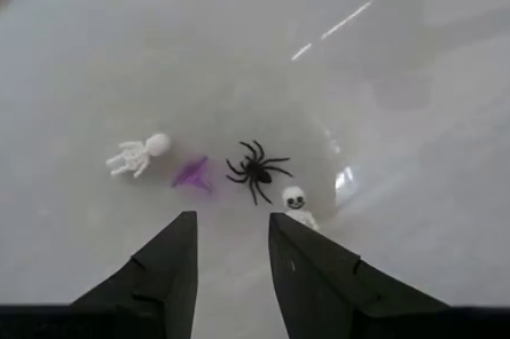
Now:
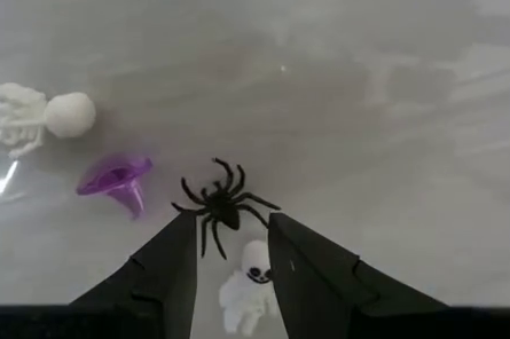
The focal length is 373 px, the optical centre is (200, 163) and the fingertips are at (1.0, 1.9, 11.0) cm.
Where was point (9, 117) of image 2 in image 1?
[130, 155]
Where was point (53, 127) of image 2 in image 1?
[152, 151]
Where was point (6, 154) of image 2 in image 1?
[132, 177]
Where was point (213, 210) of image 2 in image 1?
[252, 174]
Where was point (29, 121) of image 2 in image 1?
[140, 153]
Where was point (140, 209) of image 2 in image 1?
[208, 187]
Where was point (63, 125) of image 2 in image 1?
[157, 148]
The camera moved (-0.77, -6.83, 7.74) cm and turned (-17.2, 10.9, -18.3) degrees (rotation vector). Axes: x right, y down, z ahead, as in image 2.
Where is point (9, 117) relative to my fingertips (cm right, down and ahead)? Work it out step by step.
Match in image 1: (130, 155)
Lens distortion: small
Without the rotation = (130, 155) rotated by (17.2, -10.9, 18.3) degrees = (73, -1)
Shift in y = -1 − 117 = -118 px
Pixels from centre = -1 − 163 = -164 px
Depth = (focal length × move down − pixels from centre × move ahead) ÷ shift = (373 × (-6.83) − (-164) × 7.74) ÷ (-118) = (-2547.59 − (-1269.36)) ÷ (-118) = -1278.23 ÷ (-118) = 10.8 cm
Right of the camera = (x − centre x) × depth ÷ focal length = (9 − 200) × 10.8 ÷ 373 = -5.5 cm
Down from the camera = (y − centre y) × depth ÷ focal length = (117 − 163) × 10.8 ÷ 373 = -1.3 cm
From the fingertips = (right, down, depth) − fingertips = (-5.5, -1.3, 10.8) − (1.0, 1.9, 11.0) = (-6.5, -3.2, -0.2) cm
Is that point where the fingertips would close? no
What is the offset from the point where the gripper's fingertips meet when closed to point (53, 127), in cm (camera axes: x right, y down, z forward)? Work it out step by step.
Match in image 1: (152, 151)
Lens distortion: small
Without the rotation = (152, 151) rotated by (17.2, -10.9, 18.3) degrees = (98, 4)
Shift in y = 4 − 127 = -123 px
Pixels from centre = 4 − 163 = -159 px
Depth = (focal length × move down − pixels from centre × move ahead) ÷ shift = (373 × (-6.83) − (-159) × 7.74) ÷ (-123) = (-2547.59 − (-1230.66)) ÷ (-123) = -1316.93 ÷ (-123) = 10.7 cm
Right of the camera = (x − centre x) × depth ÷ focal length = (53 − 200) × 10.7 ÷ 373 = -4.2 cm
Down from the camera = (y − centre y) × depth ÷ focal length = (127 − 163) × 10.7 ÷ 373 = -1.0 cm
From the fingertips = (right, down, depth) − fingertips = (-4.2, -1.0, 10.7) − (1.0, 1.9, 11.0) = (-5.2, -2.9, -0.3) cm
Is that point where the fingertips would close? no
